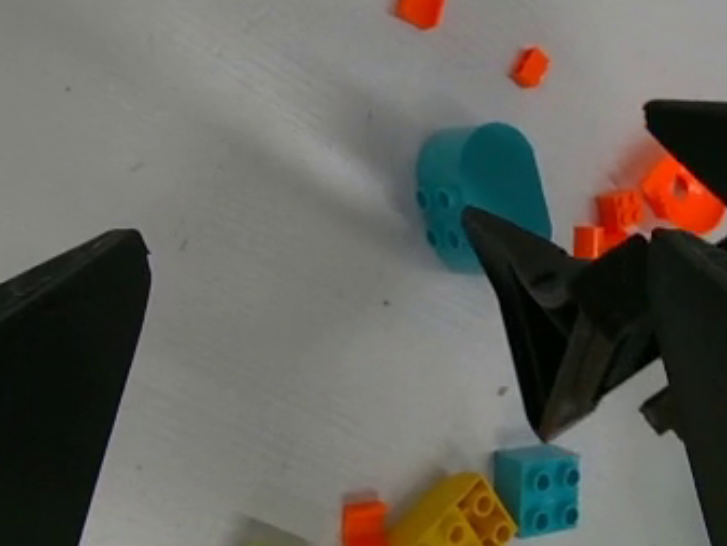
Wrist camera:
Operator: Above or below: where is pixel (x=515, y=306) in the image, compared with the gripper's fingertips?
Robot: In the image, pixel (x=515, y=306) is below the gripper's fingertips.
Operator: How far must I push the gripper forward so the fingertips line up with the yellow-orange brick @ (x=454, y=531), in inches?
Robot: About 0.4in along the axis.
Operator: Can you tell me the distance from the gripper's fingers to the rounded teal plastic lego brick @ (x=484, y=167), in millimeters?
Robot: Roughly 183mm.
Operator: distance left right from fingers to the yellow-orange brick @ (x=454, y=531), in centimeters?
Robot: My estimate is 1.7cm to the right.
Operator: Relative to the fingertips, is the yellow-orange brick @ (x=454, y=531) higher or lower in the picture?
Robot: The yellow-orange brick @ (x=454, y=531) is lower in the picture.
